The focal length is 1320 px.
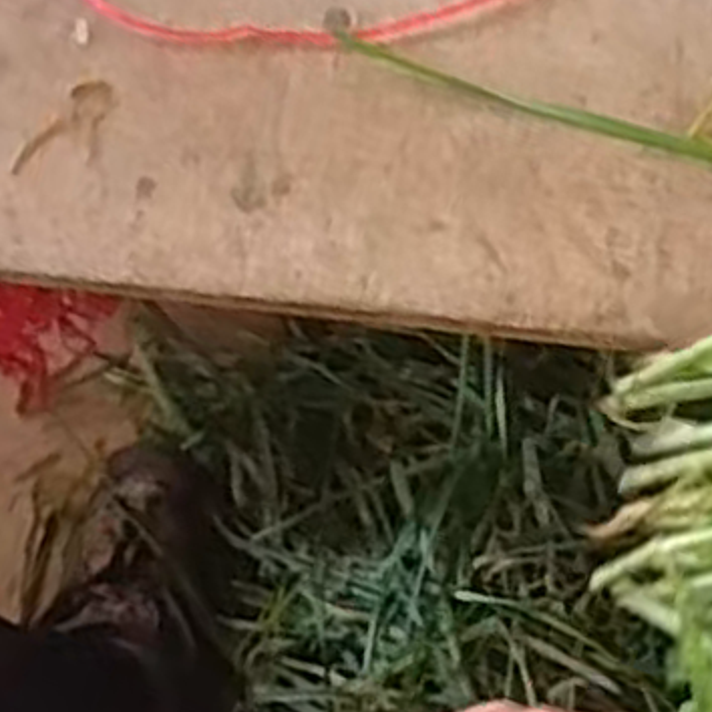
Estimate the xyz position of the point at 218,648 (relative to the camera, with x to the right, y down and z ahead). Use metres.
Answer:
(-0.075, 0.160, 0.731)

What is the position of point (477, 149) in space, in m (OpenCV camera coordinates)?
(0.045, -0.075, 0.479)

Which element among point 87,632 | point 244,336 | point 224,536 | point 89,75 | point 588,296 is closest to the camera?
point 588,296

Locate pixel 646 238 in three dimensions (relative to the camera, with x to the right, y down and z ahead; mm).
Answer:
(102, -41, 457)

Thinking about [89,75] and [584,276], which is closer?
[584,276]

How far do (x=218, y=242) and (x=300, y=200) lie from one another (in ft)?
0.110

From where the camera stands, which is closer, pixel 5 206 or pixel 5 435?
pixel 5 206

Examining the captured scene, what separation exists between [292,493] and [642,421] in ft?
1.222

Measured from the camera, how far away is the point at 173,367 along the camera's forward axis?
87.0 centimetres

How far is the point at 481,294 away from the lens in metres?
0.459

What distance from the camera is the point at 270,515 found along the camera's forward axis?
78.9cm

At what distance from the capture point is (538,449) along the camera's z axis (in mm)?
672

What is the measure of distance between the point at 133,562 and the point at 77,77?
33.4 centimetres

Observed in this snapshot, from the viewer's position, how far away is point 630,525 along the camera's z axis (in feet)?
1.391

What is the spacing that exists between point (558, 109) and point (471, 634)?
0.873 feet

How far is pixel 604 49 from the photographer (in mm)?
489

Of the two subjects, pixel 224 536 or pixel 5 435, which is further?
pixel 5 435

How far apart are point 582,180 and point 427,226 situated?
0.058 meters

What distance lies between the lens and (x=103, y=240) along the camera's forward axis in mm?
483

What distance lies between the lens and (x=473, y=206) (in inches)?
18.52

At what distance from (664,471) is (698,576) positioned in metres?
0.045

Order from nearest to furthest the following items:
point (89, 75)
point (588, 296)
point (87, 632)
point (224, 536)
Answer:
1. point (588, 296)
2. point (89, 75)
3. point (87, 632)
4. point (224, 536)

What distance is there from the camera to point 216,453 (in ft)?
2.724
